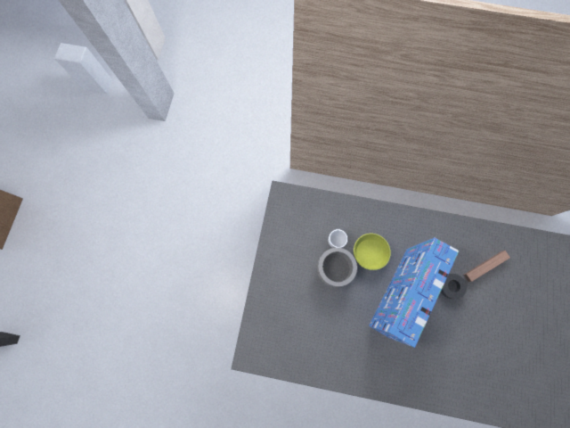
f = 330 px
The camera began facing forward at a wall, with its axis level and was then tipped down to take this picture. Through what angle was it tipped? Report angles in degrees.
76°
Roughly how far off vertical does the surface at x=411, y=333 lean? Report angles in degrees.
90°
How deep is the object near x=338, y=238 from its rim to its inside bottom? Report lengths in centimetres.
4.4 centimeters
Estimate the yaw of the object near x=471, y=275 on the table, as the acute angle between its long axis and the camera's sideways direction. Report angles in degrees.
29°
